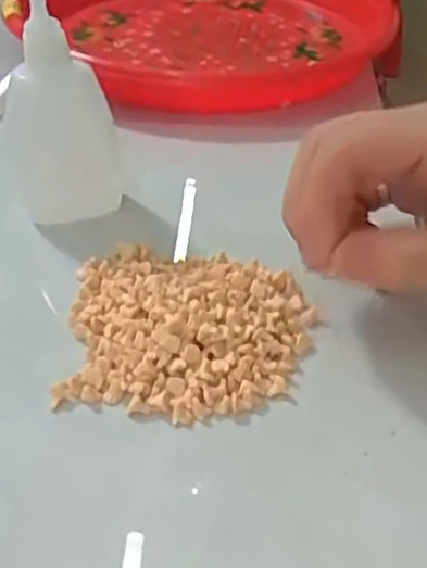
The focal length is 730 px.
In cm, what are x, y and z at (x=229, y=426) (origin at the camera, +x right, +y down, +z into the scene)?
(0.5, 4.5, 23.0)

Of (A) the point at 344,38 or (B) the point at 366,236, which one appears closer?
(B) the point at 366,236

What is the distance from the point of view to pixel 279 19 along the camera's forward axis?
0.50 metres

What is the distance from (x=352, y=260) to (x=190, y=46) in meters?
0.28

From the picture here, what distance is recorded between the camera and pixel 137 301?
0.26 meters

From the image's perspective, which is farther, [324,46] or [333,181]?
[324,46]

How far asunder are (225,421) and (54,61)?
5.96 inches

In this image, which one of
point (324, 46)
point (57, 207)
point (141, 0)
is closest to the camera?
point (57, 207)

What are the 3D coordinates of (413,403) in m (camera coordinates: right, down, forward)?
(0.067, 0.040, 0.236)

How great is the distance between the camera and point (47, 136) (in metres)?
0.30

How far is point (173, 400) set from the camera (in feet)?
0.77

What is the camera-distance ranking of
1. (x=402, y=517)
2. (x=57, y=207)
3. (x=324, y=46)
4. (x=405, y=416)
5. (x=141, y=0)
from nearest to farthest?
(x=402, y=517) → (x=405, y=416) → (x=57, y=207) → (x=324, y=46) → (x=141, y=0)

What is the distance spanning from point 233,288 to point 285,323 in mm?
23

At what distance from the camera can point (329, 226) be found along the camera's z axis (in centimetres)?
22.8

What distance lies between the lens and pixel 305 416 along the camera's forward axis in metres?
0.23

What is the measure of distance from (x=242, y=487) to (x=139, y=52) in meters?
0.31

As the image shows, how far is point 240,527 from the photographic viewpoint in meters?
0.21

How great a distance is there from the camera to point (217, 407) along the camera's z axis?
0.23 meters

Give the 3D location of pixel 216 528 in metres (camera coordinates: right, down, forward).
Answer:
(0.001, 0.069, 0.205)

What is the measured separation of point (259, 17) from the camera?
1.662 ft

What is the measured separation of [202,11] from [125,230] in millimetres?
264

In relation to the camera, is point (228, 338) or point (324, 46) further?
point (324, 46)

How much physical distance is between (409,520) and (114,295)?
0.422ft
